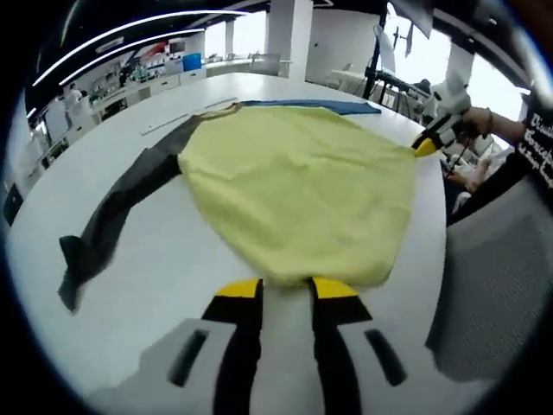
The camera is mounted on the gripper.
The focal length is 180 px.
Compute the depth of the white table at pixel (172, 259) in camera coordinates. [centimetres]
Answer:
Its depth is about 13.2 centimetres.
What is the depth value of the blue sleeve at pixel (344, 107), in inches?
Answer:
The depth is 17.7 inches.
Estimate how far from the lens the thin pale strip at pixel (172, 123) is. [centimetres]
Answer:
About 34.5 centimetres.
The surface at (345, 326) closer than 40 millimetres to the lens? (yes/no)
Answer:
no
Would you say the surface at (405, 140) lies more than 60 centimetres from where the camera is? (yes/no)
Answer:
no
